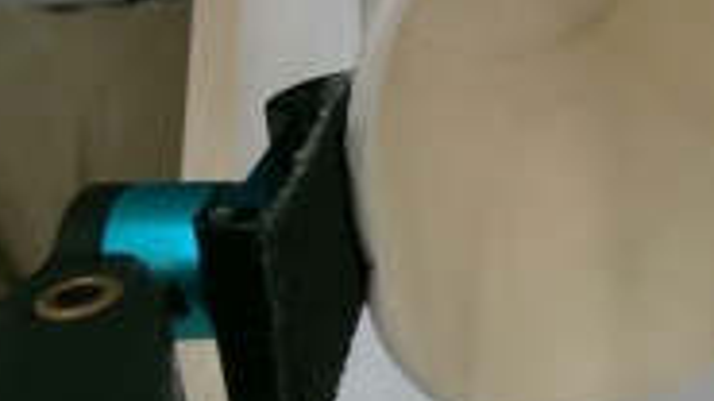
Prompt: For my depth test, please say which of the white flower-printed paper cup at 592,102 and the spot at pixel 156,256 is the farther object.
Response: white flower-printed paper cup at 592,102

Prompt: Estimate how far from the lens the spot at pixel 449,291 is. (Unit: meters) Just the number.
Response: 0.108

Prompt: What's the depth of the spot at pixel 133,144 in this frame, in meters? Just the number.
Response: 0.364

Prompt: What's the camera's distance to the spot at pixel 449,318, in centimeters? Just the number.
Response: 10.5

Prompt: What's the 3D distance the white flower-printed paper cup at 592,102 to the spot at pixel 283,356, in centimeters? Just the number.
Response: 8.0

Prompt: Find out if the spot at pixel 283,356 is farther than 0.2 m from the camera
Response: No.

